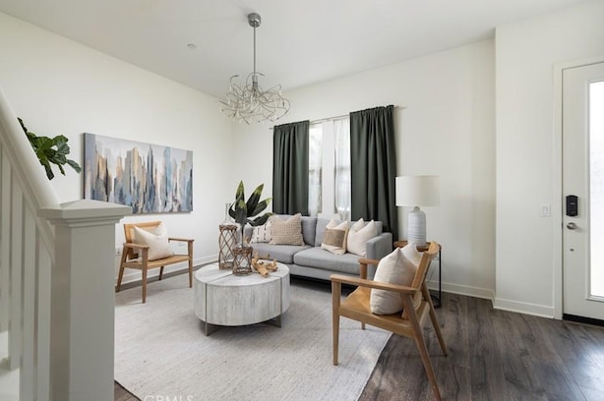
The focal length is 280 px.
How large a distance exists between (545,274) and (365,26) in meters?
3.12

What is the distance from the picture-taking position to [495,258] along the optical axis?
3.16 metres

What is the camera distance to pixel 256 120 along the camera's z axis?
518 centimetres

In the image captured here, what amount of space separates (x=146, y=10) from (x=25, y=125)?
1745 mm

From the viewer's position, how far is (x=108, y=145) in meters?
3.54

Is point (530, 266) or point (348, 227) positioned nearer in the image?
point (530, 266)

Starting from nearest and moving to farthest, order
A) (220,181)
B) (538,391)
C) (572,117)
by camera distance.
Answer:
(538,391) → (572,117) → (220,181)

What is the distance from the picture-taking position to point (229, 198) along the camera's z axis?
5392mm

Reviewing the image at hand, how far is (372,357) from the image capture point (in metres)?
2.04

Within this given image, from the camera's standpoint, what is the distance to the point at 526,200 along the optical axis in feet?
9.38

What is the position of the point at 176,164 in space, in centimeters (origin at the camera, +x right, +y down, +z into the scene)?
(-200, -57, 436)

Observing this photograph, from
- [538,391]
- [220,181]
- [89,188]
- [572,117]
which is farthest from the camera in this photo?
[220,181]

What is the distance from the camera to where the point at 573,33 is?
2.67 meters

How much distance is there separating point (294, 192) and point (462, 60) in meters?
2.86

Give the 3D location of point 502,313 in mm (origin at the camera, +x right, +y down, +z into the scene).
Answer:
(2031, 1145, 2846)

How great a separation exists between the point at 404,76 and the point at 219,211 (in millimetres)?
3774

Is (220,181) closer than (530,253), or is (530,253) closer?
(530,253)

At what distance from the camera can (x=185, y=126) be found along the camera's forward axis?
4.53 m

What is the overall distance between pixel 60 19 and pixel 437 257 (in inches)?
197

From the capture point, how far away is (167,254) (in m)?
3.44

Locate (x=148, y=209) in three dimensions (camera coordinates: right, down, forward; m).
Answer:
(-2.23, 0.14, 3.95)

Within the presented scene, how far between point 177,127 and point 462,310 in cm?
461

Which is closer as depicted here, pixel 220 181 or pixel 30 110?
pixel 30 110
